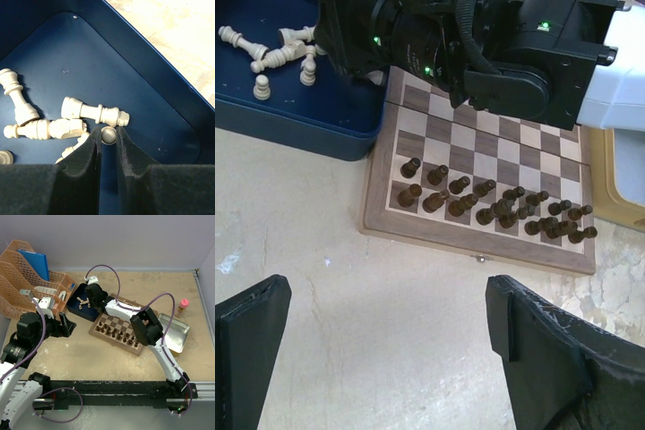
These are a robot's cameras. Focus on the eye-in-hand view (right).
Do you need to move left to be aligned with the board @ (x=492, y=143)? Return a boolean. False
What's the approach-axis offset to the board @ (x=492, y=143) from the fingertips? 11.4 inches.
